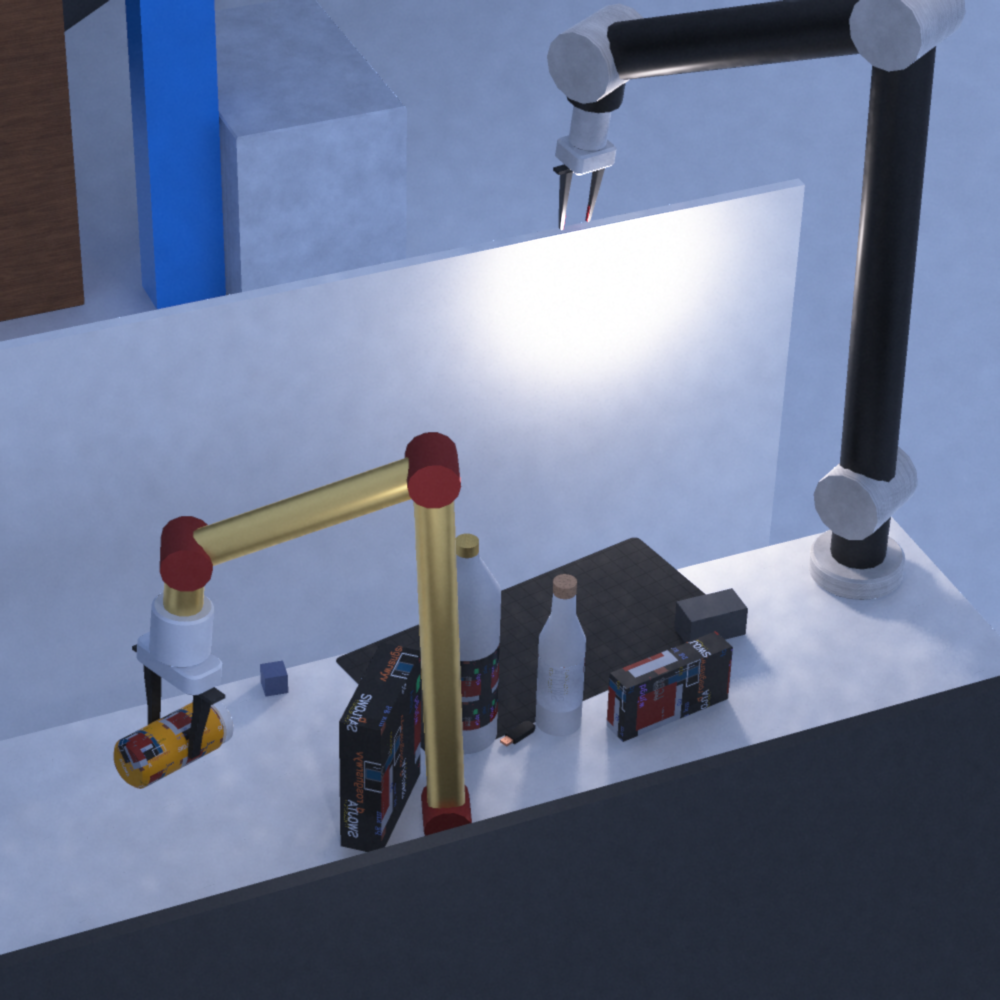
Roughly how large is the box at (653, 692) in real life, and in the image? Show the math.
Real span: about 18.0 cm
Endpoints: (607, 711), (731, 661)
Span in pixels = sqrt((731 - 607)^2 + (711 - 661)^2) = 134 px
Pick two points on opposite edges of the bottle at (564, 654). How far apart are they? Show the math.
Real span: about 5.9 cm
Endpoints: (538, 653), (584, 656)
Span in pixels = sqrt((584 - 538)^2 + (656 - 653)^2) = 46 px
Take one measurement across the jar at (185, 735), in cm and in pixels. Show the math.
Real span: about 14.8 cm
Endpoints: (118, 770), (229, 713)
Span in pixels = sqrt((229 - 118)^2 + (770 - 713)^2) = 125 px
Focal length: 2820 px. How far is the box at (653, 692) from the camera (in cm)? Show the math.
Depth = focal length * real span / span in pixels = 2820 * 18.0 / 134 = 378.8 cm
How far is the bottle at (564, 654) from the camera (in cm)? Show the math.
Depth = focal length * real span / span in pixels = 2820 * 5.9 / 46 = 361.7 cm
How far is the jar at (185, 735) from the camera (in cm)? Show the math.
Depth = focal length * real span / span in pixels = 2820 * 14.8 / 125 = 333.9 cm
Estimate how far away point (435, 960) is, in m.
3.15
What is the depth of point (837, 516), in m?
3.86
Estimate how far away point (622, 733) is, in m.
3.65
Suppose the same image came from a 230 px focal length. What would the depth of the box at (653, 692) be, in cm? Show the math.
Depth = focal length * real span / span in pixels = 230 * 18.0 / 134 = 30.9 cm
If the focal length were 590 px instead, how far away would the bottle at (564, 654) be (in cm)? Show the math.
Depth = focal length * real span / span in pixels = 590 * 5.9 / 46 = 75.7 cm
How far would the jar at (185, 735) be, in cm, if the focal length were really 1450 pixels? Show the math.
Depth = focal length * real span / span in pixels = 1450 * 14.8 / 125 = 171.7 cm
